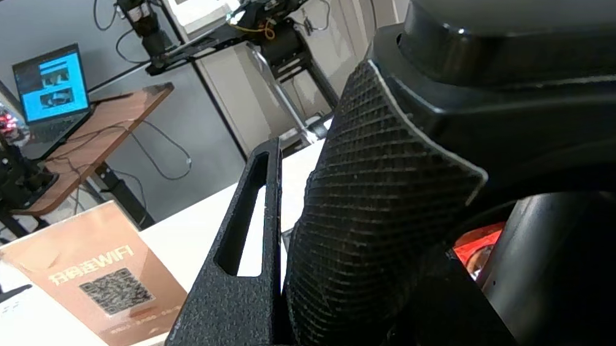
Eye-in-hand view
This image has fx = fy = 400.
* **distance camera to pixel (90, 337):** 406 millimetres.
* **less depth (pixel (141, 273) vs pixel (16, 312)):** Pixel (141, 273).
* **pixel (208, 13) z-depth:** 1475 millimetres.
